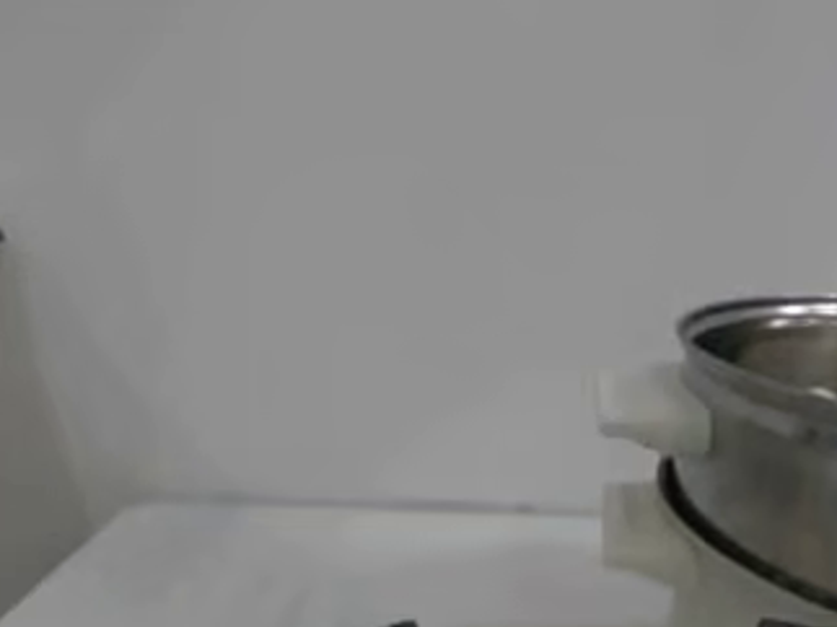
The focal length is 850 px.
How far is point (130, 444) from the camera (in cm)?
70.7
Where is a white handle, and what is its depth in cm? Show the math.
Pixel: (651, 413)
Edge pixels: (597, 409), (703, 409)
Apparent span = 703 - 597 = 106 px
Real span ≈ 4.4 cm
Distance = focal length * real span / apparent span = 850 * 4.4 / 106 = 35.3 cm
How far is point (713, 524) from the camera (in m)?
0.352
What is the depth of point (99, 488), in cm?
71.8
